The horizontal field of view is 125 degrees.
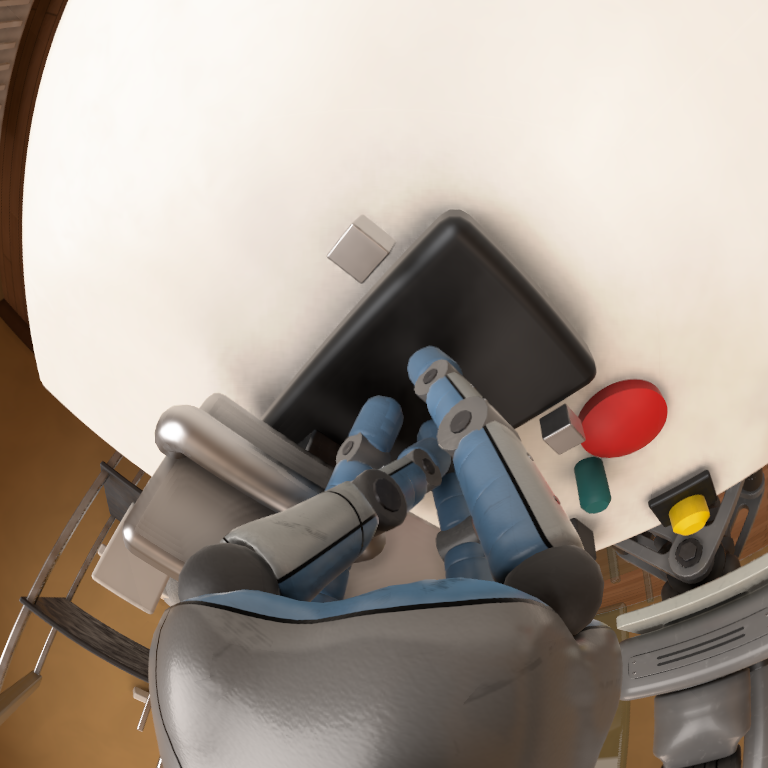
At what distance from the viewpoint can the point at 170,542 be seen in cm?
8.8

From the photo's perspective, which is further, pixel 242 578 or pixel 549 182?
pixel 549 182

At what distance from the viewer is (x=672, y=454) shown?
191 mm

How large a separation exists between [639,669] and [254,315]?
48.7cm

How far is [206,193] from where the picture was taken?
5.57 inches

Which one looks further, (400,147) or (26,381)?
(26,381)

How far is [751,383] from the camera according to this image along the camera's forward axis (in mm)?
139

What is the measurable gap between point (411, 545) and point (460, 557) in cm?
6.1

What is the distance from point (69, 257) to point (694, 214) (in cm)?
38.7

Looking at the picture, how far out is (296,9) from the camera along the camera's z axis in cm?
8.0

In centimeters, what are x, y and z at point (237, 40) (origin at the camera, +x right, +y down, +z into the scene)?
(-6.3, -14.8, 8.9)

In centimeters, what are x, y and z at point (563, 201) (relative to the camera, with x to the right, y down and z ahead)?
(7.4, -7.5, 11.7)

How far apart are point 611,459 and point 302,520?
0.753 feet

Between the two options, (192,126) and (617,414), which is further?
(617,414)

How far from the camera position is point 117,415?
30.3cm

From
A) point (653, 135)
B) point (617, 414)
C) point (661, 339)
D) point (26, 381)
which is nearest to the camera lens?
point (653, 135)

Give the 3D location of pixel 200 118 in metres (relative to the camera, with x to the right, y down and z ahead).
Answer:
(-0.086, -0.125, 0.115)

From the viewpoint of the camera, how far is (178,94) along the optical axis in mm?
106

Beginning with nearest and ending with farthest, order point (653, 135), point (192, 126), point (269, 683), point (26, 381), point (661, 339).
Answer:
point (269, 683)
point (653, 135)
point (192, 126)
point (661, 339)
point (26, 381)

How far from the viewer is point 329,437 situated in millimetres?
197

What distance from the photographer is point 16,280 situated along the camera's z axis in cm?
127.5

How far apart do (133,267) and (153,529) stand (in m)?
0.175

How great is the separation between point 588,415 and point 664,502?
14.0cm
